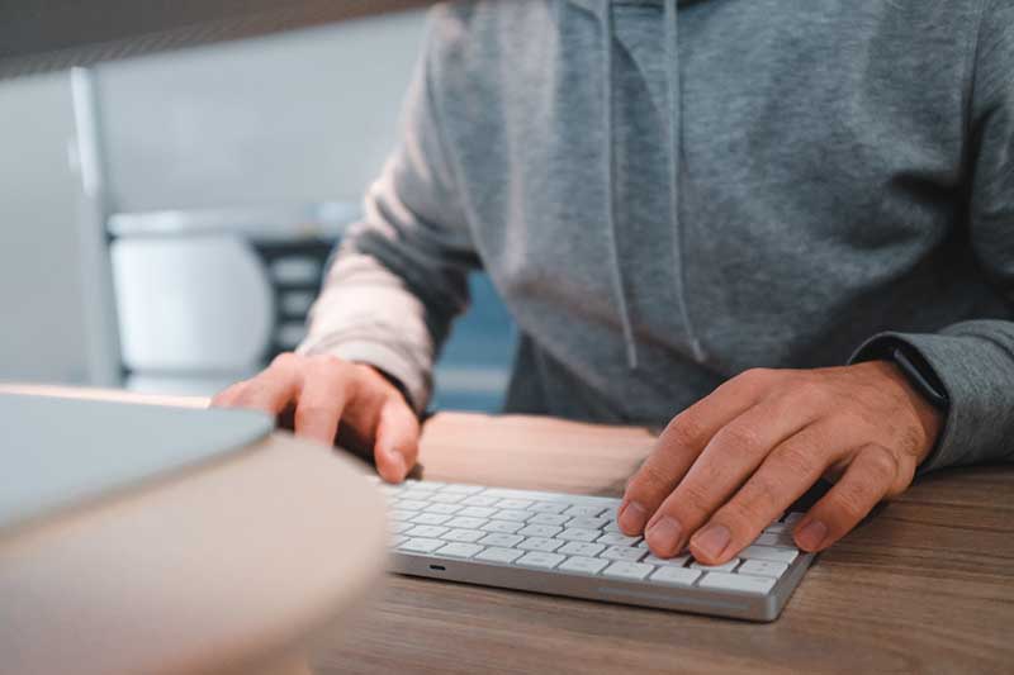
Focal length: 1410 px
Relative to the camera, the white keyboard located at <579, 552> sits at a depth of 55 centimetres.
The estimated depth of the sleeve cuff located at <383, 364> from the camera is 79 centimetres.
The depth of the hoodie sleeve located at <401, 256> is 97 centimetres.
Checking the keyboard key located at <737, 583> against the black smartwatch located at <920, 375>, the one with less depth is the keyboard key.
